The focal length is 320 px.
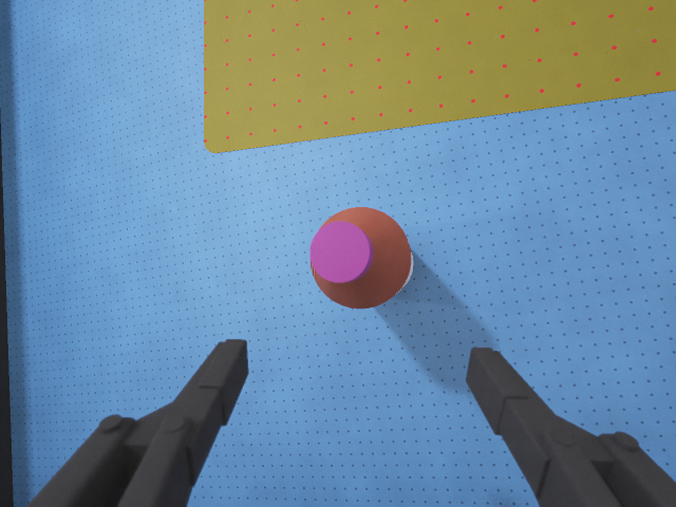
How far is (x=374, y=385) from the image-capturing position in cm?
32.1

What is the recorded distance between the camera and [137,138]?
1.348 ft

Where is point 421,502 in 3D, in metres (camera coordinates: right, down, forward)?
(0.079, 0.233, 0.303)

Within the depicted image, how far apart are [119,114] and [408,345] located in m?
0.456

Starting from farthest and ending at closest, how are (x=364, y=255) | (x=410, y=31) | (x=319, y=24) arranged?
(x=319, y=24) > (x=410, y=31) > (x=364, y=255)

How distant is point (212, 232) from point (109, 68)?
27.8 centimetres

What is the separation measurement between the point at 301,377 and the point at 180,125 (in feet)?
1.088

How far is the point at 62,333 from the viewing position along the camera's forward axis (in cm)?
42.0

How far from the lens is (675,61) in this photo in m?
0.277

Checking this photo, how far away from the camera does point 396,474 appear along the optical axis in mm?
310

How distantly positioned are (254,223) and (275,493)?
0.287m

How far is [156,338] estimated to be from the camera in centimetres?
38.5

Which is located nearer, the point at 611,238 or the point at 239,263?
the point at 611,238

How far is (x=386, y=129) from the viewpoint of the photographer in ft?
1.096

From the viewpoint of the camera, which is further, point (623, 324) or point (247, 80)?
point (247, 80)

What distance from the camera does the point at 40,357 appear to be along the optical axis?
42.6 cm

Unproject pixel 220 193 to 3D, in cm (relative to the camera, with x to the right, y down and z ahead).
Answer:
(-13.7, -6.9, 37.7)

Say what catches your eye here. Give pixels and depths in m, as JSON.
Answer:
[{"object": "bottle", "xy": [353, 256], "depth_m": 0.156}]
